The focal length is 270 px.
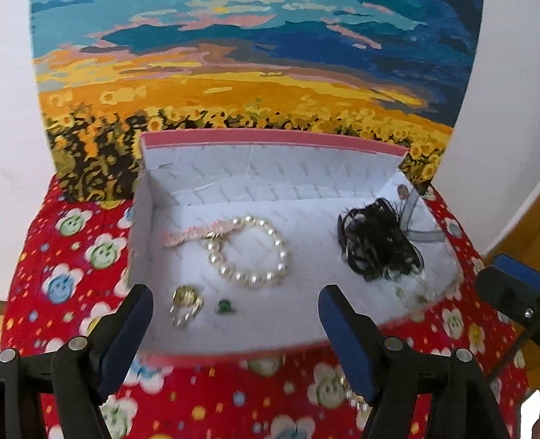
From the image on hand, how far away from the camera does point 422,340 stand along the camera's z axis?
0.705 ft

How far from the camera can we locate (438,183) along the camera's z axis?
449 millimetres

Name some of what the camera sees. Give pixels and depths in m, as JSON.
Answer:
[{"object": "jewelry box", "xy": [156, 183], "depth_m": 0.241}, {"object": "red cloth", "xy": [200, 419], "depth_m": 0.144}]

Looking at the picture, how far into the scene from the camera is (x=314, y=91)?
9.34 inches

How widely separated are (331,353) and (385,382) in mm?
149

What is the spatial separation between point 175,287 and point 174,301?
15 mm

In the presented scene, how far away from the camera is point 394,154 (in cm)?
27.6

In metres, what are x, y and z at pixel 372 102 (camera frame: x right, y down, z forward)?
(0.114, -0.125, 0.257)

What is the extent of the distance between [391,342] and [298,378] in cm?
12.9

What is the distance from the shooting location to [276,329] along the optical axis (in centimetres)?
20.1

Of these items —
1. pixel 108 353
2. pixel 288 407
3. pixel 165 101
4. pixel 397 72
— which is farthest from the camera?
pixel 397 72

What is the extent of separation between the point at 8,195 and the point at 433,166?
64.5 centimetres

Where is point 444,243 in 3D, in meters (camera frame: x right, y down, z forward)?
(0.187, 0.025, 0.242)

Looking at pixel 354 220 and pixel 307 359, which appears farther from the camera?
pixel 354 220

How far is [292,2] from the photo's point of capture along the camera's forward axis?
0.571 ft

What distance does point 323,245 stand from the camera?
0.877 feet

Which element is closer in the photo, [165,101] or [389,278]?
[165,101]

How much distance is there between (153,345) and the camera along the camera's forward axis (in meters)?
0.170
